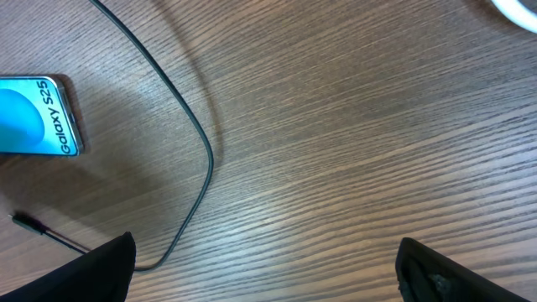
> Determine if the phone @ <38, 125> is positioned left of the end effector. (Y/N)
Y
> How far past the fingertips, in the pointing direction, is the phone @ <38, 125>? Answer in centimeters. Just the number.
14.9
